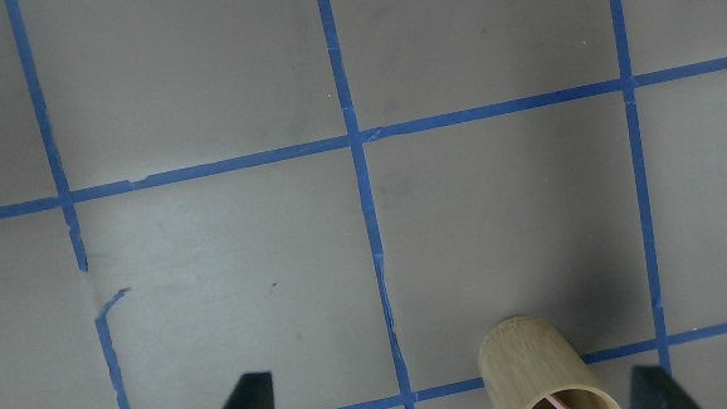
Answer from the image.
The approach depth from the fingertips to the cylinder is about 27.9 cm.
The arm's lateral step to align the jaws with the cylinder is 8.0 cm right.
